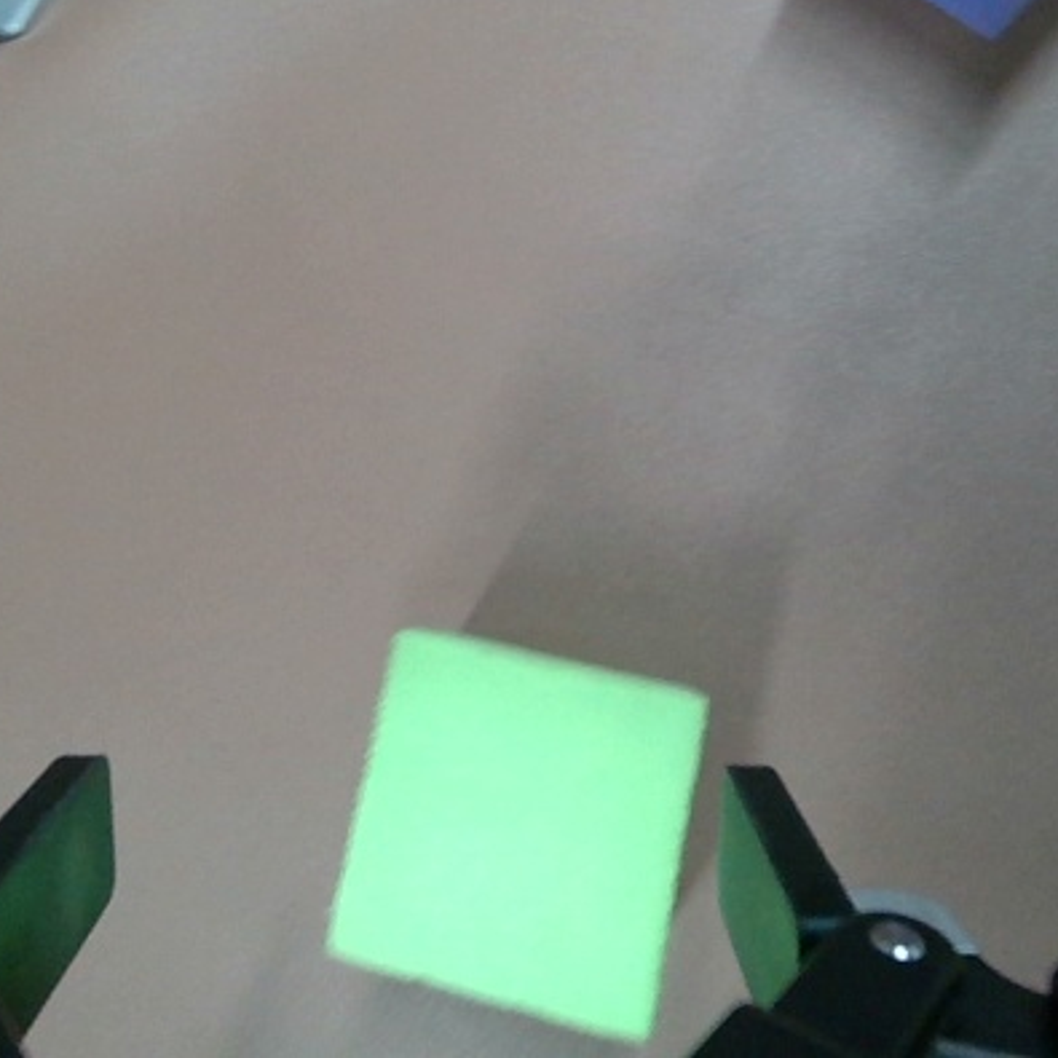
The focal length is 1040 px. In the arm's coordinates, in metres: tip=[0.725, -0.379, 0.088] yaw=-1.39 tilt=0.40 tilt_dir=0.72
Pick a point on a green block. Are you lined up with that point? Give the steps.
Green block: at (526, 823)
Going straight down, the gripper lands at: (462, 801)
Error right in the picture ≈ 0.012 m
Error up in the picture ≈ -0.004 m
Picture right, in the arm's axes = (cos(yaw), sin(yaw)) = (cos(-1.39), sin(-1.39)) = (0.180, -0.984)
Picture up, in the arm's axes = (-sin(yaw), cos(yaw)) = (0.984, 0.180)
Move = error right × picture right + error up × picture up = 0.012 × (0.180, -0.984) + (-0.004) × (0.984, 0.180) = (-0.002, -0.013) m
Target = tip + move = (0.725, -0.379) + (-0.002, -0.013) = (0.723, -0.392) m
Length of the move = √((-0.002)² + (-0.013)²) = 0.013 m
Lined up (within 0.02 m)? 0.013 < 0.02, so yes
